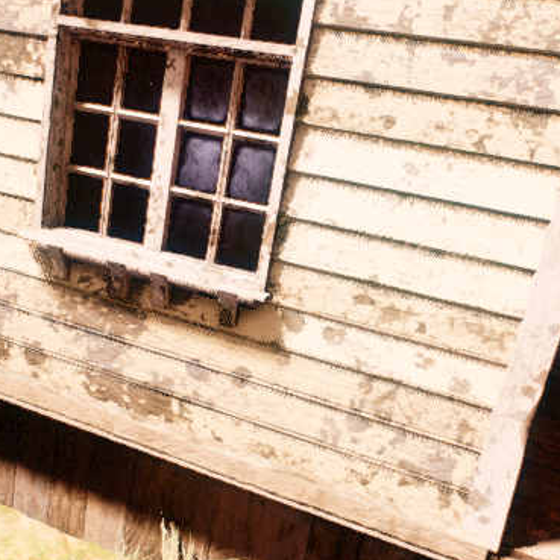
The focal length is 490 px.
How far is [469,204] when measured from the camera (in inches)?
79.1

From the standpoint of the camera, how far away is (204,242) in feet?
30.4

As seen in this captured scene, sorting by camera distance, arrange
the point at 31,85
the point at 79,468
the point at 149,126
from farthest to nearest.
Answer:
the point at 149,126 > the point at 79,468 > the point at 31,85

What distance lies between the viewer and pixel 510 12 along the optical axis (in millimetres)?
1895

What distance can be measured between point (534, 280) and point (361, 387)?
93 cm

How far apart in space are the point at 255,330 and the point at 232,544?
132 cm

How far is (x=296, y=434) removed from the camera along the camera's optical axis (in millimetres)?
2439

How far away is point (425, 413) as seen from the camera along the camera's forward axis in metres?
2.18

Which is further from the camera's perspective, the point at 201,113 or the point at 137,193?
the point at 201,113

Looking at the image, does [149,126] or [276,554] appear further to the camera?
[149,126]

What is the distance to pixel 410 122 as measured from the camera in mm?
2085

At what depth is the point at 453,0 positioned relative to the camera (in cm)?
198

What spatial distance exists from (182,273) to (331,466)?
4.00ft

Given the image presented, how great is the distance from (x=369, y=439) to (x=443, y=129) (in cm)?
147

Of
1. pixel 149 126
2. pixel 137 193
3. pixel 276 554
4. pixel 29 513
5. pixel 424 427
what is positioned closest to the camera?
pixel 424 427

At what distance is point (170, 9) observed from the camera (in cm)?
270

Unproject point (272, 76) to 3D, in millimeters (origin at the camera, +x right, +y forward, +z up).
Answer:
(-21, 2489, 1008)

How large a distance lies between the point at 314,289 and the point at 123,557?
2.09 metres

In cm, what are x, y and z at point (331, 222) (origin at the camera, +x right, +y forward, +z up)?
(25, 226, 26)

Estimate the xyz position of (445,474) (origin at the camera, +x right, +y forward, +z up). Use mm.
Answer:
(781, 2161, -915)

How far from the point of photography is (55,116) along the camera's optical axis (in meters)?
2.81

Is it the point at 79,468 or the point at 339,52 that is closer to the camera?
the point at 339,52

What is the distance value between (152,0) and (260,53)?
2.71 feet
